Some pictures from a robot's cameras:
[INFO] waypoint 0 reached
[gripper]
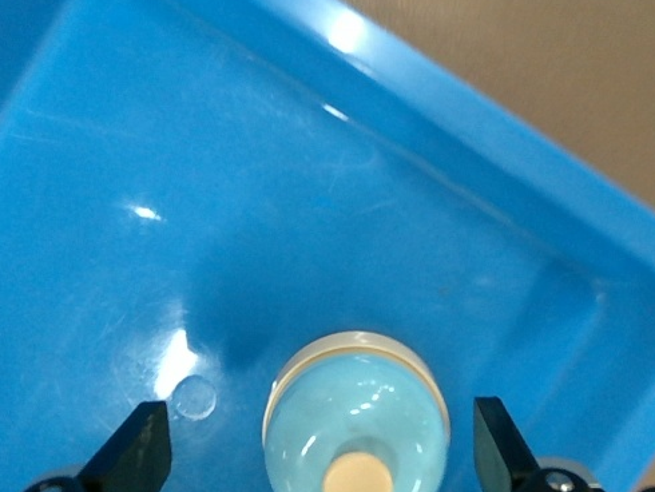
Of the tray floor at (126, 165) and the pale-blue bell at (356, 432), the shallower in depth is the pale-blue bell.
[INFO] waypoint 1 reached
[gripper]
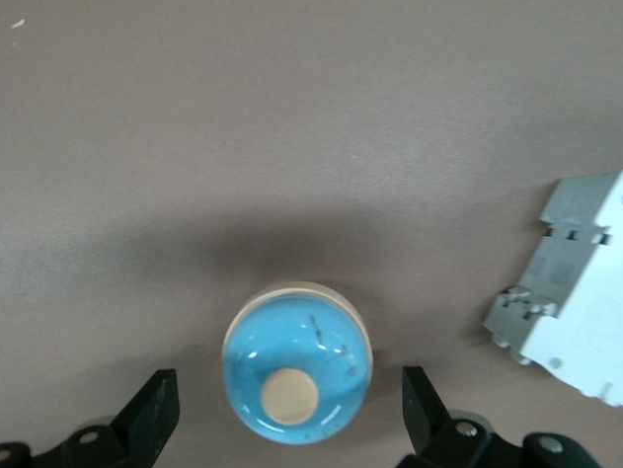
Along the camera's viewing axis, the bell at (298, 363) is 5.2 inches out.
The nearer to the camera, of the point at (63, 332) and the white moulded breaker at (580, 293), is the white moulded breaker at (580, 293).
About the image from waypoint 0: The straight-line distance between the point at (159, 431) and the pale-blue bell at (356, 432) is 2.2 inches.
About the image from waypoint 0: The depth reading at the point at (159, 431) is 5.8 inches.
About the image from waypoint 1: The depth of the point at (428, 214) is 6.5 inches.
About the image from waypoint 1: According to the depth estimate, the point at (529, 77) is 6.3 inches from the camera.
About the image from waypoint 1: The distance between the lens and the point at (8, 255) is 6.9 inches.
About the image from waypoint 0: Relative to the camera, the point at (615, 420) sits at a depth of 6.5 inches.
